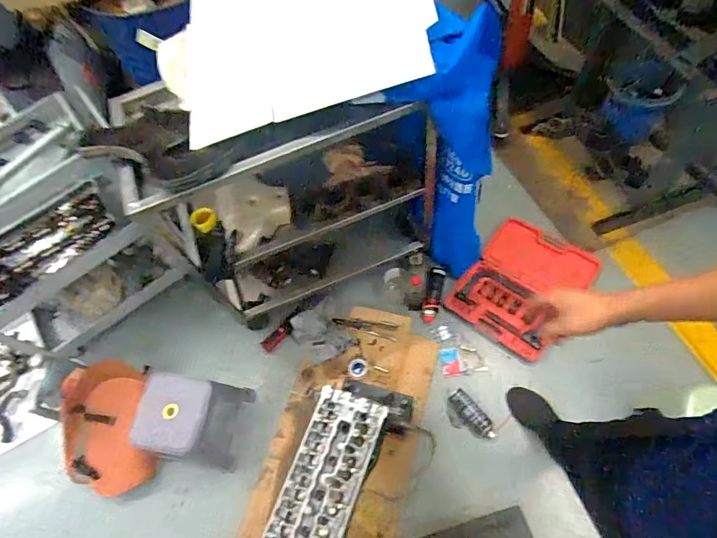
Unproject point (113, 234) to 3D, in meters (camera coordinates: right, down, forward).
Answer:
(-0.906, -0.125, 1.527)

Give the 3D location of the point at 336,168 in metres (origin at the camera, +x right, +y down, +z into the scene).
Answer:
(-0.065, -0.298, 1.256)

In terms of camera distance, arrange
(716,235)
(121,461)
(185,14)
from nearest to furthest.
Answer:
(185,14) → (121,461) → (716,235)

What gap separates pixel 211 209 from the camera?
1.29 meters

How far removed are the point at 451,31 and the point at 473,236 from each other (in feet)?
2.74

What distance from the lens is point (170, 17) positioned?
123.5cm

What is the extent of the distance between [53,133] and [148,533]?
1.28 metres

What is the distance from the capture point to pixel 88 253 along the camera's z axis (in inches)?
58.82

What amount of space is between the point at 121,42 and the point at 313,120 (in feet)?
2.43

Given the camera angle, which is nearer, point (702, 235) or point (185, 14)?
point (185, 14)

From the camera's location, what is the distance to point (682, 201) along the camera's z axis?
1.70m

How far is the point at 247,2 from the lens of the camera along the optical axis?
1.24 m

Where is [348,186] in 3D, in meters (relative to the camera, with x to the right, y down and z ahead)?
(-0.032, -0.253, 1.300)

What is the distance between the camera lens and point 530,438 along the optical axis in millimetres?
1335

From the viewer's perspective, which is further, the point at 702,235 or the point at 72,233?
the point at 702,235

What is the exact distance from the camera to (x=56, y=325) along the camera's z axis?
1583mm

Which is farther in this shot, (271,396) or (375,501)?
(271,396)

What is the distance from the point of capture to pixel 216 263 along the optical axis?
4.546 feet

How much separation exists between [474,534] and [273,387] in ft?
2.80

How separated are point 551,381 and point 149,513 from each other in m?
1.43

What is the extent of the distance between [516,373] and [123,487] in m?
1.41

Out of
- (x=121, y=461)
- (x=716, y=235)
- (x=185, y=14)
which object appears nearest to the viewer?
(x=185, y=14)

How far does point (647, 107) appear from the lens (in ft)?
4.54
